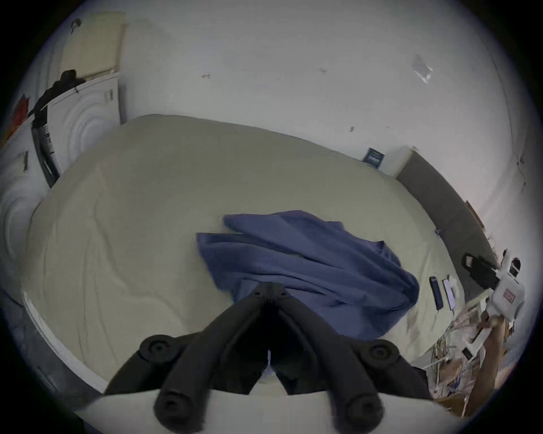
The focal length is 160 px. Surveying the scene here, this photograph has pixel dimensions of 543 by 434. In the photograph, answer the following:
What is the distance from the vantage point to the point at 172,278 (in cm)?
22.8

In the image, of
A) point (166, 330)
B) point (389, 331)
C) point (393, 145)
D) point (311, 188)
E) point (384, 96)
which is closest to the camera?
point (166, 330)

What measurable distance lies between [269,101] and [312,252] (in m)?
0.88

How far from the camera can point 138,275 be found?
0.20m

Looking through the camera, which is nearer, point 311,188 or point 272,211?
point 272,211

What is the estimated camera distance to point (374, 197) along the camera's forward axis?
2.105 feet

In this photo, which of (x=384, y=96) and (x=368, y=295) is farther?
(x=384, y=96)

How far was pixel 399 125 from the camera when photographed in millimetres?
813

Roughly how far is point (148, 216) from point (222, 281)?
0.22 metres

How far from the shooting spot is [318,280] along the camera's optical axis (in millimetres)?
287

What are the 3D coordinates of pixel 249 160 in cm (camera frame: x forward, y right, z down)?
(53.6, -7.7, -20.1)

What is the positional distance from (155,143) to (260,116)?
24.58 inches

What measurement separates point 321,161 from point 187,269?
2.329 ft

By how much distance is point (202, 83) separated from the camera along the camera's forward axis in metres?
0.65

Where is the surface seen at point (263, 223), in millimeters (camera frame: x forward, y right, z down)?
(336, -18, 12)

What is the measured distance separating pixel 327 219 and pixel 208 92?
943 millimetres

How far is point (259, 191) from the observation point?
0.43m

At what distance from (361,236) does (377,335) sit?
28.7cm

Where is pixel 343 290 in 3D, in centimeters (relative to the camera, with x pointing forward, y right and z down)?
(28.8, 14.7, 15.1)

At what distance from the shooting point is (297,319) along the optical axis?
0.07 m

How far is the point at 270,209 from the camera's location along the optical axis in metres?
0.40

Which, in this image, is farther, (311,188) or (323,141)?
(323,141)

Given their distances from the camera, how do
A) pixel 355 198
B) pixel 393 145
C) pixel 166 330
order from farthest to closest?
pixel 393 145 > pixel 355 198 > pixel 166 330
